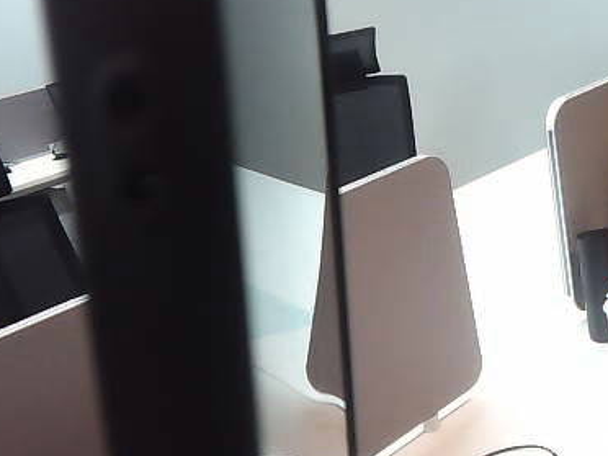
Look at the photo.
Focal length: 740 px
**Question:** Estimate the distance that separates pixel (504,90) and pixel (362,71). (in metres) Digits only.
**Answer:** 0.65

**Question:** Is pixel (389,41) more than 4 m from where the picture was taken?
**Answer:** No.

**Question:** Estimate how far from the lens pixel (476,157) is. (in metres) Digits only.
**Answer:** 3.17

